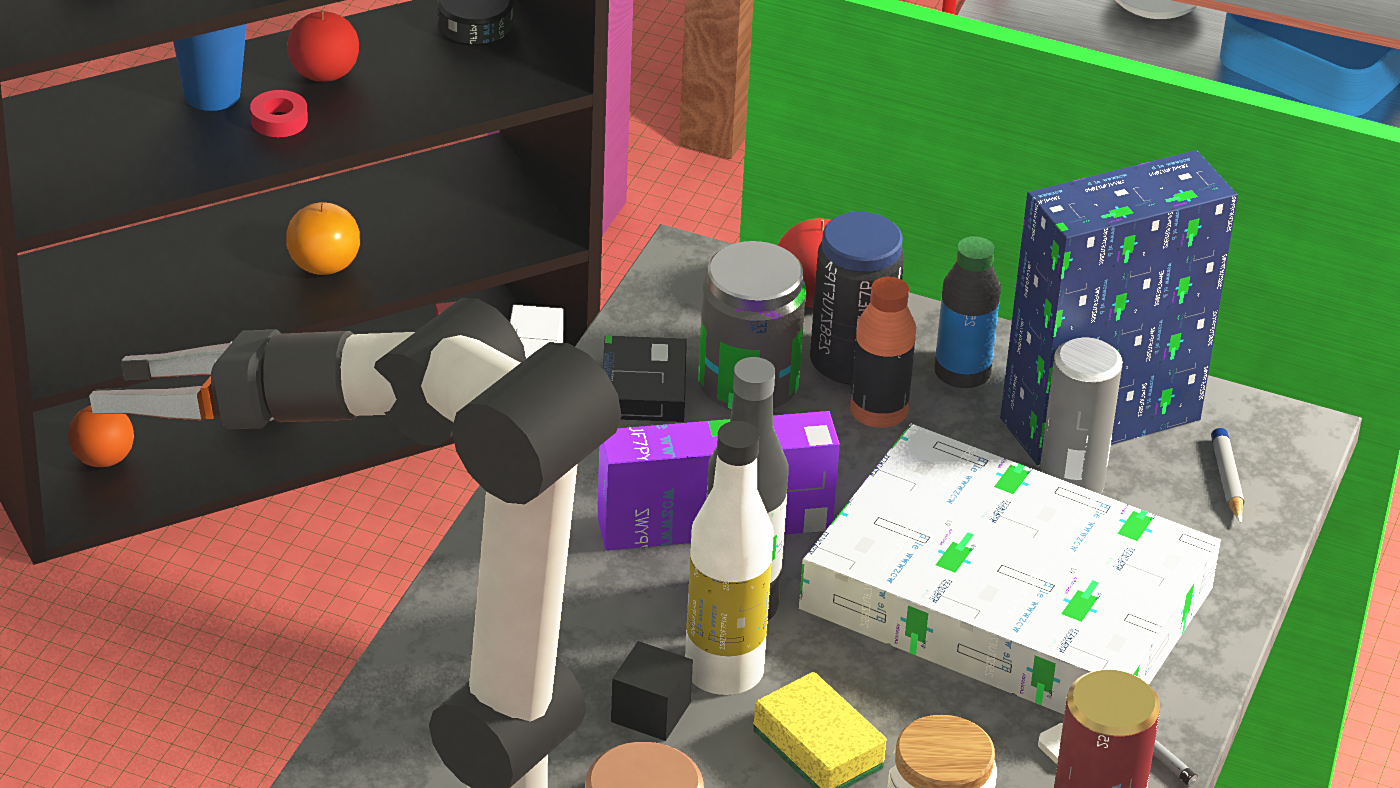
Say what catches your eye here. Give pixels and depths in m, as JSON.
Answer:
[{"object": "marker", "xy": [1228, 471], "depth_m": 2.979}, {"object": "box", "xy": [677, 478], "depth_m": 2.861}]

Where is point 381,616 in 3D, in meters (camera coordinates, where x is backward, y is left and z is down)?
(-4.080, 0.350, 0.245)

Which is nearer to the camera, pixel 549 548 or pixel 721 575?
pixel 549 548

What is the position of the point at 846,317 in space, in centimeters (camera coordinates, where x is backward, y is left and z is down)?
(-301.4, -11.9, -6.2)

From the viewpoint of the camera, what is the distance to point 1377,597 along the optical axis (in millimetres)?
4168

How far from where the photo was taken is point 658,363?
3.04 meters

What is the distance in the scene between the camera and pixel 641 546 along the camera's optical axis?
9.515 ft

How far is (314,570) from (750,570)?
1505 millimetres

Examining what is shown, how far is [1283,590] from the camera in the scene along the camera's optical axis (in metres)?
2.89

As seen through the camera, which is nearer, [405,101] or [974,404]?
[974,404]

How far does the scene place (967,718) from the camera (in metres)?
2.77

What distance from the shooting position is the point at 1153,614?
2789mm

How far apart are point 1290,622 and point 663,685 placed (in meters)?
1.01

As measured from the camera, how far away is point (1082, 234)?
285.2 cm

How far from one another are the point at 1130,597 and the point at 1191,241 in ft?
0.98

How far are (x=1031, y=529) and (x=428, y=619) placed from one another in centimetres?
46.8

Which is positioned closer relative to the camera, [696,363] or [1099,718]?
[1099,718]

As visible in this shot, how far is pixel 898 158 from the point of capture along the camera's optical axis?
3389 millimetres
